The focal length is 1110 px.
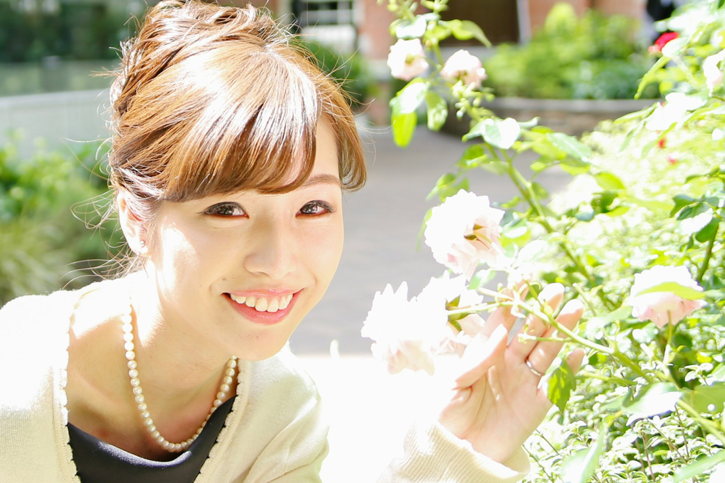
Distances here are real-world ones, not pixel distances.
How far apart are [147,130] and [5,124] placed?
257 inches

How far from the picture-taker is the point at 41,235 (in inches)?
241

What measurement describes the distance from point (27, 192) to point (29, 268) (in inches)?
35.2

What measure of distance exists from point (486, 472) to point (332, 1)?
17255mm

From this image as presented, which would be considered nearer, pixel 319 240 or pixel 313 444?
pixel 319 240

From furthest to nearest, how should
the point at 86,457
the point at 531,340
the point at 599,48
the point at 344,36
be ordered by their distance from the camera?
the point at 344,36, the point at 599,48, the point at 86,457, the point at 531,340

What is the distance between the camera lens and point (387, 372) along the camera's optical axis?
137 cm

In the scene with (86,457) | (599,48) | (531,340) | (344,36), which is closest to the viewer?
(531,340)

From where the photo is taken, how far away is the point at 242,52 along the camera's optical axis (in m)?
1.59

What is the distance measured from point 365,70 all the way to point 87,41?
6511 millimetres

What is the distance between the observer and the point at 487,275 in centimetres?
166

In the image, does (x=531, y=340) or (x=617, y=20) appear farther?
(x=617, y=20)

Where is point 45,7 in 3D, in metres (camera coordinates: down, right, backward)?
(-1.83, -2.48, -8.38)

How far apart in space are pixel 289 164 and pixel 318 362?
354cm

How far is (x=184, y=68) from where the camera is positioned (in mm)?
1591

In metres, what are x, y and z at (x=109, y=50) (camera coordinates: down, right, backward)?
(-1.59, -2.12, -9.03)

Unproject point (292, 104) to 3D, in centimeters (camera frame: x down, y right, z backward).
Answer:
(-19, -10, -153)

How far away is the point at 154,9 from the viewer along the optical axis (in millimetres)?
1780

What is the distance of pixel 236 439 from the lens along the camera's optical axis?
1798mm

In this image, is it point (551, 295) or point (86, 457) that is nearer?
point (551, 295)

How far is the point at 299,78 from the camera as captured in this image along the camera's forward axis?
5.19 feet

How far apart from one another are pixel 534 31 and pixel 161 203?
636 inches

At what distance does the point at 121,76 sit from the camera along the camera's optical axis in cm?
176
